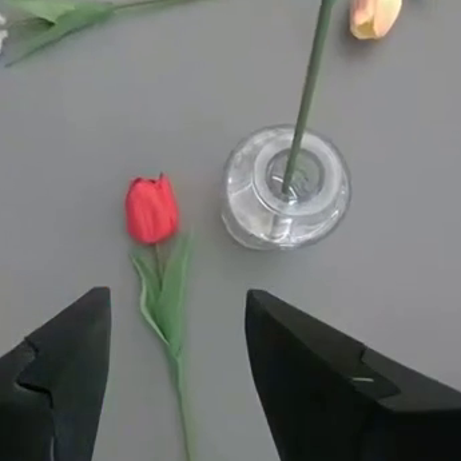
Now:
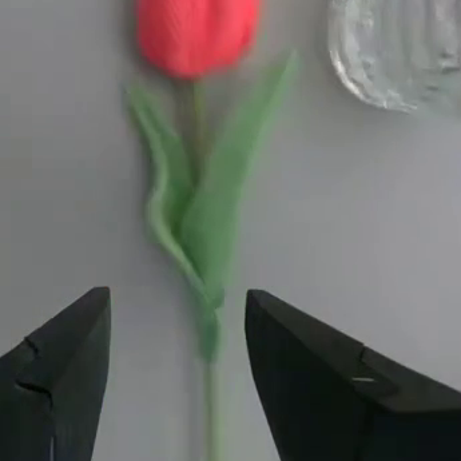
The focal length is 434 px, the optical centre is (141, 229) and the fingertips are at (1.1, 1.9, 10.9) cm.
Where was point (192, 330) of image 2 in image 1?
[166, 368]
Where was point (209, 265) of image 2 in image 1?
[171, 332]
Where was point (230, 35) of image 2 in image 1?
[164, 222]
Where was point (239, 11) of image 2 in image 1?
[168, 208]
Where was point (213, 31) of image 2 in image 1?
[155, 221]
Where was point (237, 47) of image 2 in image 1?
[169, 228]
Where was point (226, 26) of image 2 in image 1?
[164, 215]
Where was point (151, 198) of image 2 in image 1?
[141, 299]
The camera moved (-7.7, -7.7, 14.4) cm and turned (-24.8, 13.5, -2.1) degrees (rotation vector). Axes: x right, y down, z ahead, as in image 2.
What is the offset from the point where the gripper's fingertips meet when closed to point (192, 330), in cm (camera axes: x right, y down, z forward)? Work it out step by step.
Match in image 1: (166, 368)
Lens distortion: small
With the camera's turn undone = (166, 368) rotated by (24.8, -13.5, 2.1) degrees = (61, 174)
Parallax in y = 174 - 330 = -156 px
Pixels from centre = 174 - 229 = -55 px
Depth = (focal length * move down - pixels from centre * move ahead) / parallax = (434 * (-7.7) - (-55) * 14.4) / (-156) = (-3341.8 - (-792)) / (-156) = -2549.8 / (-156) = 16.3 cm
Right of the camera = (x - centre x) * depth / focal length = (192 - 141) * 16.3 / 434 = 1.9 cm
Down from the camera = (y - centre y) * depth / focal length = (330 - 229) * 16.3 / 434 = 3.8 cm
From the fingertips = (right, down, depth) - fingertips = (1.9, 3.8, 16.3) - (1.1, 1.9, 10.9) = (0.8, 1.9, 5.4) cm
Between the fingers? no
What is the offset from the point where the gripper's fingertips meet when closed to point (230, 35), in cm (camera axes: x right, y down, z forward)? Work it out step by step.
Match in image 1: (164, 222)
Lens distortion: small
With the camera's turn undone = (164, 222) rotated by (24.8, -13.5, 2.1) degrees = (60, 16)
Parallax in x = 60 - 230 = -170 px
Pixels from centre = 60 - 141 = -81 px
Depth = (focal length * move right - pixels from centre * move ahead) / parallax = (434 * (-7.7) - (-81) * 14.4) / (-170) = (-3341.8 - (-1166.4)) / (-170) = -2175.4 / (-170) = 12.8 cm
Right of the camera = (x - centre x) * depth / focal length = (230 - 141) * 12.8 / 434 = 2.6 cm
Down from the camera = (y - centre y) * depth / focal length = (35 - 229) * 12.8 / 434 = -5.7 cm
From the fingertips = (right, down, depth) - fingertips = (2.6, -5.7, 12.8) - (1.1, 1.9, 10.9) = (1.5, -7.6, 1.9) cm
Between the fingers? no
